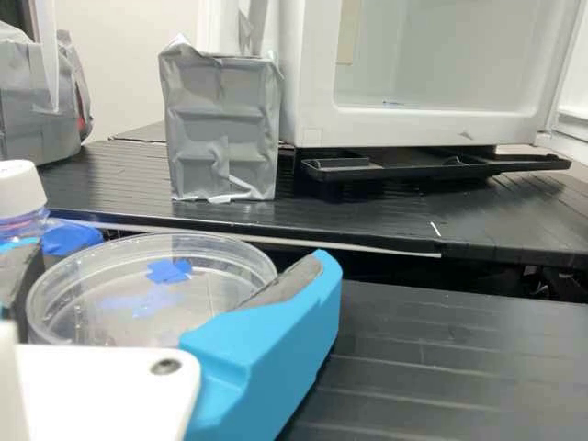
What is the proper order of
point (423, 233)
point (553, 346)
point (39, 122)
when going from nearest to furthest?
point (553, 346) → point (423, 233) → point (39, 122)

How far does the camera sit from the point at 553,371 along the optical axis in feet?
0.499

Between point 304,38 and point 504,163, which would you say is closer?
point 304,38

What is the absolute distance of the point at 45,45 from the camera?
1.201 feet

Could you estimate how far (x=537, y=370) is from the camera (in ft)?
0.498

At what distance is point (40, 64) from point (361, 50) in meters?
0.457

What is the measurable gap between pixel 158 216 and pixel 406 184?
0.246 metres

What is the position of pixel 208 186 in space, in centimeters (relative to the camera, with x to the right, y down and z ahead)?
(-7.5, -2.8, 33.7)

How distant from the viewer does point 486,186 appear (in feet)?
1.379

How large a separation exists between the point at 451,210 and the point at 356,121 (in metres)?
0.119

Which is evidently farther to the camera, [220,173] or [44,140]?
[44,140]

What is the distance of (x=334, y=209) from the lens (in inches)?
13.00

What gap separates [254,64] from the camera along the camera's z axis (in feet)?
1.003

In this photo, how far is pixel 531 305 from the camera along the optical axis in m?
0.194

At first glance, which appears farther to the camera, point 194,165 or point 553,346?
point 194,165

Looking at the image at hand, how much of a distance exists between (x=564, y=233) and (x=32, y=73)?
0.479 metres

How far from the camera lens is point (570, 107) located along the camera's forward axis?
0.425 m

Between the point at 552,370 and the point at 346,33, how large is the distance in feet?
1.953

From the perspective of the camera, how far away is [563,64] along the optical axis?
1.456 feet

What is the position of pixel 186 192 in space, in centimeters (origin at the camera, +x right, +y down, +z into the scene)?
(-9.3, -2.3, 33.6)

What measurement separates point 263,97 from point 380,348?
22.5 cm

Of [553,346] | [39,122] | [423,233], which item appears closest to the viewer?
[553,346]

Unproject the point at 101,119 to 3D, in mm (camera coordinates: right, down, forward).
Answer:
(-459, -236, 946)
